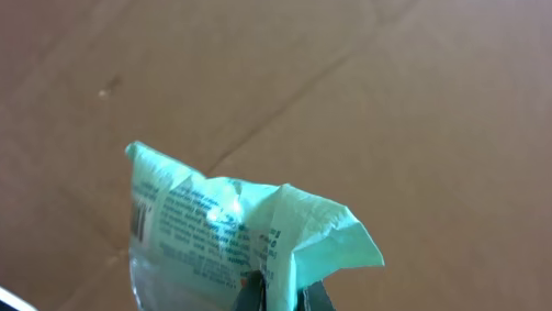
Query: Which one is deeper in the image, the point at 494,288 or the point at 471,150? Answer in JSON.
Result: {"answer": "point at 494,288"}
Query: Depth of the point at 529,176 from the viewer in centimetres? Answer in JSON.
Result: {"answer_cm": 30.2}
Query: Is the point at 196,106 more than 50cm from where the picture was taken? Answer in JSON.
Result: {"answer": false}
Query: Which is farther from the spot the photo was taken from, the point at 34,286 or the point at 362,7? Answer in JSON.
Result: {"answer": "point at 34,286"}
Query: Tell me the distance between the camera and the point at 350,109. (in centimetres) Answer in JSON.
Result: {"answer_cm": 27.7}
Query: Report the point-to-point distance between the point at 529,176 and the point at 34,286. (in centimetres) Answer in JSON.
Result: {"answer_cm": 44.4}
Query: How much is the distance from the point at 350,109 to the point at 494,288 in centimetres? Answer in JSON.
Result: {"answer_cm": 23.6}
